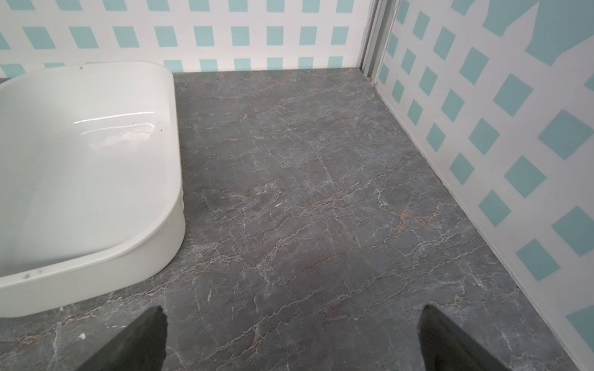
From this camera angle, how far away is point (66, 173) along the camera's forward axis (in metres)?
0.262

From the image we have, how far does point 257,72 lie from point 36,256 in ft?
1.173

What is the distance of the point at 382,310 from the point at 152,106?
0.331 m

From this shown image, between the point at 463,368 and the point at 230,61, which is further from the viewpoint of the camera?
the point at 230,61

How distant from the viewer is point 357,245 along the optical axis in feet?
0.796

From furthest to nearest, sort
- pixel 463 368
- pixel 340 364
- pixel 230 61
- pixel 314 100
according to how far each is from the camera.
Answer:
1. pixel 230 61
2. pixel 314 100
3. pixel 340 364
4. pixel 463 368

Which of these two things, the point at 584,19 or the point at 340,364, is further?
the point at 584,19

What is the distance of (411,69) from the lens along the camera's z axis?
1.334 ft

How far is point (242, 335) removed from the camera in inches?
7.42

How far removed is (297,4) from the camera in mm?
418

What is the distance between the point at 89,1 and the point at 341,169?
425mm

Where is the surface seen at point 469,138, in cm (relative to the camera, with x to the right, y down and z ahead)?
(21.1, -5.5, 31.8)

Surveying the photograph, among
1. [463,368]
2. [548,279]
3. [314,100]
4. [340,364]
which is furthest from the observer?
[314,100]

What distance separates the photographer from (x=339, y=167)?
1.004ft

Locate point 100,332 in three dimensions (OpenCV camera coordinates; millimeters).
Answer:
(-139, 97, 181)

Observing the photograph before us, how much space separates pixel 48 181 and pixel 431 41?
0.488 metres

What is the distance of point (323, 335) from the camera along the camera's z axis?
0.634ft

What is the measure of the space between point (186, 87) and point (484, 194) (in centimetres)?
42.4

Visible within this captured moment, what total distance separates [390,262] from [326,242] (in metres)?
0.059

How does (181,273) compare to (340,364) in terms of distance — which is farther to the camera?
(181,273)

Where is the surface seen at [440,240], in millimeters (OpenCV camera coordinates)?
(139, 50, 254)

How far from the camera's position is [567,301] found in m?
0.238

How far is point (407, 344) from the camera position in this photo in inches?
7.66
